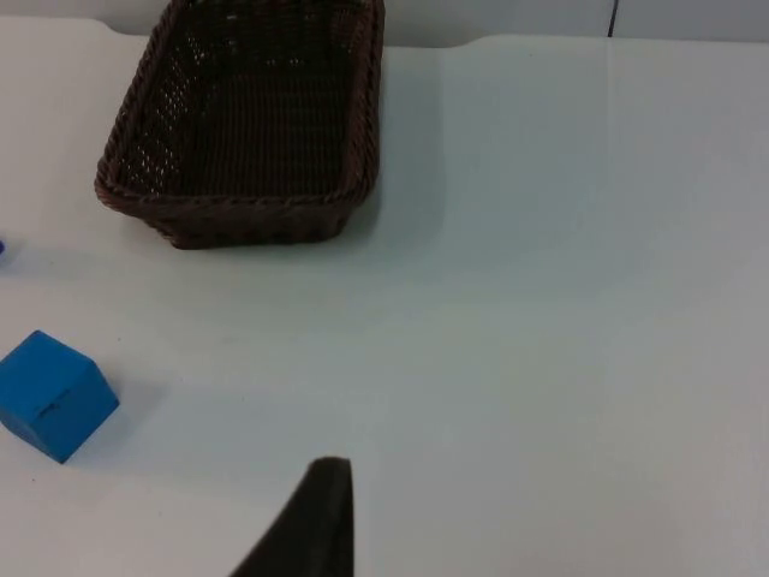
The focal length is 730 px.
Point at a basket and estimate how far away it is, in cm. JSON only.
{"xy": [244, 141], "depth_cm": 64.0}
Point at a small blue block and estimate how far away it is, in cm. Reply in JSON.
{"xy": [57, 397], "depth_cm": 42.0}
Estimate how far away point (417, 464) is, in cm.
43.3
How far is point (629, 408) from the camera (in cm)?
45.0
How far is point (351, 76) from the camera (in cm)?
69.6
